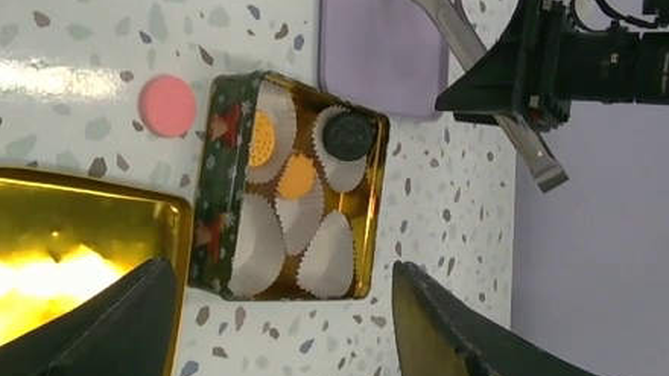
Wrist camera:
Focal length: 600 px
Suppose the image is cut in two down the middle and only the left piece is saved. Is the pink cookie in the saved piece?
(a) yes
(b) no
a
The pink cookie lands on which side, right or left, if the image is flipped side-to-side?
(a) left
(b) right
b
